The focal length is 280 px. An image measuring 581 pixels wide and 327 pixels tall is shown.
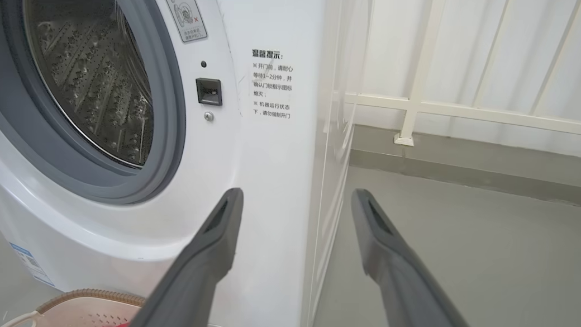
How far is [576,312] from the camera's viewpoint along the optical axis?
55.5 cm

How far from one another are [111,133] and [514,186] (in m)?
1.22

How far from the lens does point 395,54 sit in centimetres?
105.5

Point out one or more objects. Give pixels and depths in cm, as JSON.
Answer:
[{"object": "white railing", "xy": [434, 107], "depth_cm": 103.3}]

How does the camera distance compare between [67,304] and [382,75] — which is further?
[382,75]

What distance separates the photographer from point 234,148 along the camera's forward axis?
0.827ft

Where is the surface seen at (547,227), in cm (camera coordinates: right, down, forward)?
(77.3, 19.1, 80.0)

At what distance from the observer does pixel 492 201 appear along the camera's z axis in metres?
0.91

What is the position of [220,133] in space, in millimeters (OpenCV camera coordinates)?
(-66, -27, 253)

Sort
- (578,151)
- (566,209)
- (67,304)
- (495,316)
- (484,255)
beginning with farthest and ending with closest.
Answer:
(578,151)
(566,209)
(484,255)
(495,316)
(67,304)

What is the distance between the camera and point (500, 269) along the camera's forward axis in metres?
0.66

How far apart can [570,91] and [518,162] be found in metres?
0.28

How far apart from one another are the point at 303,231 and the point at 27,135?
0.41 meters

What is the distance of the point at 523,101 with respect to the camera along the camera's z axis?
990 millimetres

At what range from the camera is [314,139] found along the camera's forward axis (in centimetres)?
21.3

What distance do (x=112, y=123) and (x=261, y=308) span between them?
519mm

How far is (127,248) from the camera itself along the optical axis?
38.5cm

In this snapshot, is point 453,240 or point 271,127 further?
point 453,240
